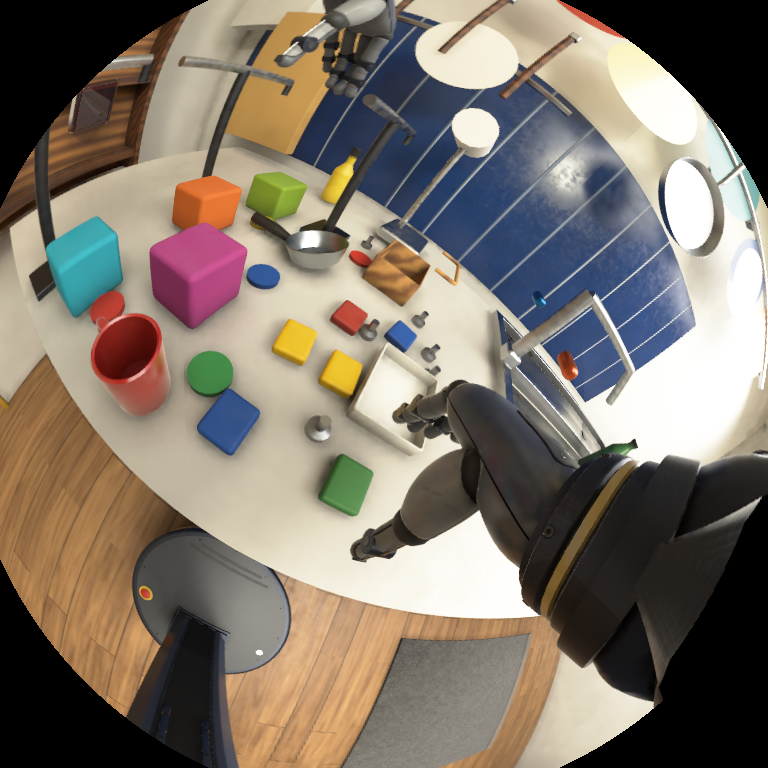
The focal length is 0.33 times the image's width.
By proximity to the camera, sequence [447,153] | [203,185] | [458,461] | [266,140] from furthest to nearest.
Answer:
[447,153] → [266,140] → [203,185] → [458,461]

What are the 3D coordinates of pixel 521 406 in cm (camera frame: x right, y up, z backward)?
(33.9, -5.5, -56.3)

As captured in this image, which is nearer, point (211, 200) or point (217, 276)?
point (217, 276)

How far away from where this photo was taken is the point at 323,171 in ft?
2.47

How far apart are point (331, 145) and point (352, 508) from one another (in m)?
1.15

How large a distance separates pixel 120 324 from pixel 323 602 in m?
1.19

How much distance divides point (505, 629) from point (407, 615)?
97.1 centimetres

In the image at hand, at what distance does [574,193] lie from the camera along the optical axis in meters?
0.54

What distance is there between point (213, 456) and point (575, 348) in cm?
131.3

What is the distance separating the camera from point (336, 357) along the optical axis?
310 mm

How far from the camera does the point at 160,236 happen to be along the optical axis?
9.77 inches

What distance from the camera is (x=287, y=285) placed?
1.138 ft

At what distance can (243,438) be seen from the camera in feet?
0.68

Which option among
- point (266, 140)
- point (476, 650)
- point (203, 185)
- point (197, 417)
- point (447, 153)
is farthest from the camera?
point (476, 650)

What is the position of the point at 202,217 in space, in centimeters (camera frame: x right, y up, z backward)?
(-27.7, 25.4, -25.9)

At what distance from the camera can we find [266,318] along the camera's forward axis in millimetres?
299

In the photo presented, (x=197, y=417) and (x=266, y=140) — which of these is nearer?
(x=197, y=417)

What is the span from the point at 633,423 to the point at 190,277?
80.00 inches

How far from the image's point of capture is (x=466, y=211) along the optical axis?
0.74 m

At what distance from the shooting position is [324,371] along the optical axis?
0.955 feet

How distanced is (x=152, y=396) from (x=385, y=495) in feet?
0.85

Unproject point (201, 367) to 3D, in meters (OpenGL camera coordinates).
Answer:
(-0.188, 0.017, -0.215)

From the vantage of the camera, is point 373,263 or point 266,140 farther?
point 266,140
